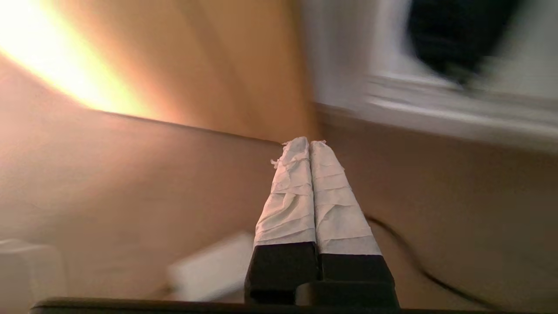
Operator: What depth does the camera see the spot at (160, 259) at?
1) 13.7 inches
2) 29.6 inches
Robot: 2
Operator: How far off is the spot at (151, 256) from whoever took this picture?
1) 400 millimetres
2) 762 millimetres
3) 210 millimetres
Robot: 2
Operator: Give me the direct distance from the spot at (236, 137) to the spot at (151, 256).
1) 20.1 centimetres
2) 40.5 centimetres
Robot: 2
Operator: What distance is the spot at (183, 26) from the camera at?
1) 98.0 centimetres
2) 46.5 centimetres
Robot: 2
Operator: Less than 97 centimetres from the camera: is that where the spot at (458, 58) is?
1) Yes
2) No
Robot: 1
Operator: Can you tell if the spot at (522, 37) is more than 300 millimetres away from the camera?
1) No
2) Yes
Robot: 2
